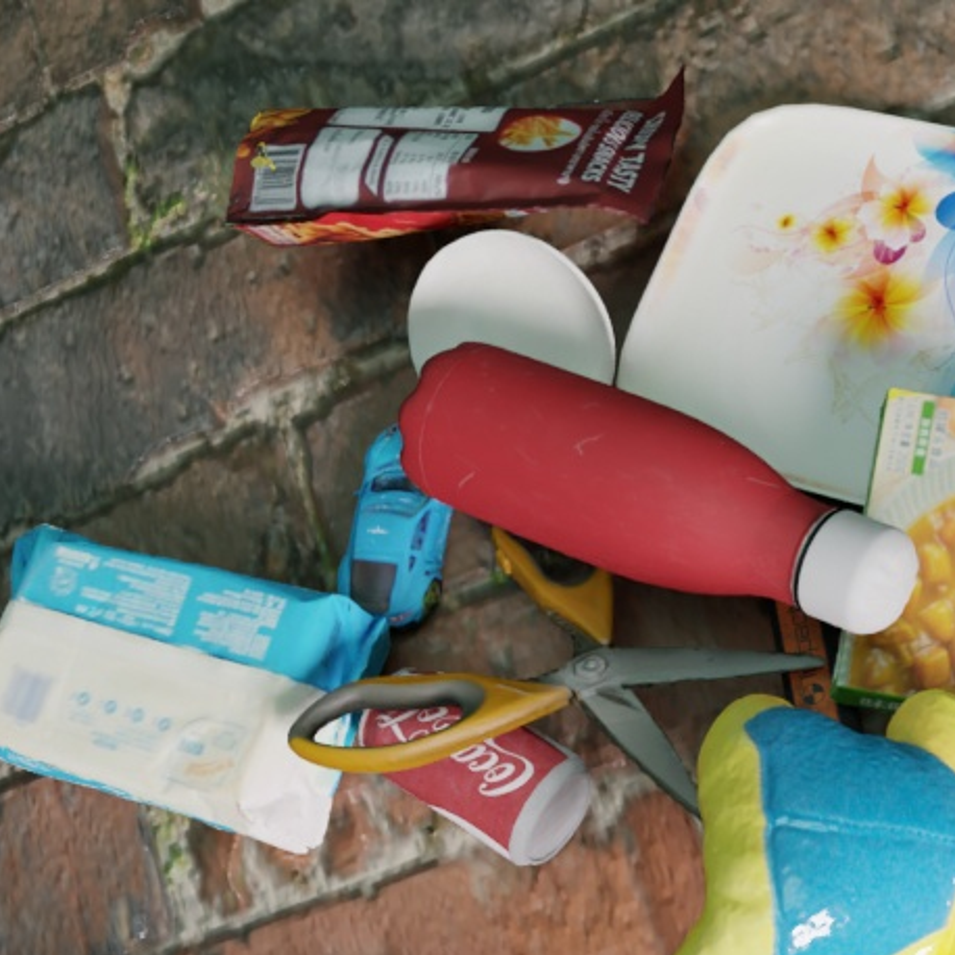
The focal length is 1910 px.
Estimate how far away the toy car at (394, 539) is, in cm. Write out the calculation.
Edges: (398, 428), (357, 604)
Physical span across the view ~ 8.4 cm
Span in the image = sqrt((398 - 357)**2 + (604 - 428)**2) = 181 px
Distance from the camera = focal length * physical span / span in the image = 1910 * 8.4 / 181 = 88.6 cm
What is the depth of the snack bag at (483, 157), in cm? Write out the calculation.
Edges: (230, 187), (677, 145)
Physical span across the view ~ 21.1 cm
Span in the image = sqrt((677 - 230)**2 + (187 - 145)**2) = 449 px
Distance from the camera = focal length * physical span / span in the image = 1910 * 21.1 / 449 = 89.8 cm
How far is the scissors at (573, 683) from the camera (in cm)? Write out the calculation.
Edges: (290, 743), (819, 659)
Physical span across the view ~ 22.6 cm
Span in the image = sqrt((819 - 290)**2 + (743 - 659)**2) = 536 px
Distance from the camera = focal length * physical span / span in the image = 1910 * 22.6 / 536 = 80.5 cm
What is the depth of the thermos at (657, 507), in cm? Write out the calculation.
Edges: (408, 395), (913, 595)
Physical span across the view ~ 22.5 cm
Span in the image = sqrt((913 - 408)**2 + (595 - 395)**2) = 543 px
Distance from the camera = focal length * physical span / span in the image = 1910 * 22.5 / 543 = 79.1 cm
